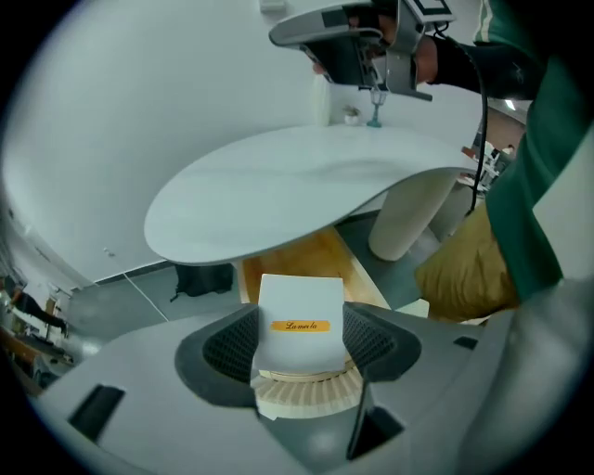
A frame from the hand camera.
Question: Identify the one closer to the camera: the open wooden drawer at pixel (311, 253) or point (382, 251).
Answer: The open wooden drawer at pixel (311, 253).

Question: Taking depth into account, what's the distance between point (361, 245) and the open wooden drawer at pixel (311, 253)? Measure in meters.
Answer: 0.777 m.

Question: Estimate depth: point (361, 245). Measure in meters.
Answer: 1.013 m.

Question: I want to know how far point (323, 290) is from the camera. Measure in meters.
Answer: 0.096 m.

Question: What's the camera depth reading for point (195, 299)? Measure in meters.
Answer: 0.851 m.

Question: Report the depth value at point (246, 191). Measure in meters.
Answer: 0.202 m.

